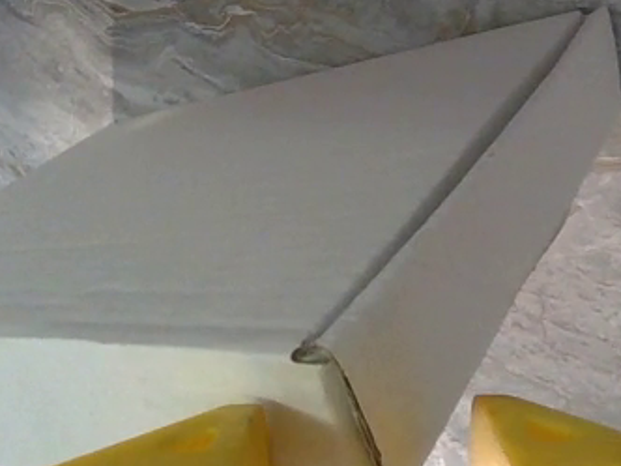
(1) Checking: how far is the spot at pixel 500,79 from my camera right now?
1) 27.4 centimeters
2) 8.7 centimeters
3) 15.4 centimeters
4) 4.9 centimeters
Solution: 3
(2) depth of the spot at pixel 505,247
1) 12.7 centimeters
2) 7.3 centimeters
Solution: 1
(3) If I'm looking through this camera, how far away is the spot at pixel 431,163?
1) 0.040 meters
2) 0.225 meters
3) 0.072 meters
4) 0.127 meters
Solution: 4
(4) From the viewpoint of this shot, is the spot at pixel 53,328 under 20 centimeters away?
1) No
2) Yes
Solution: 2
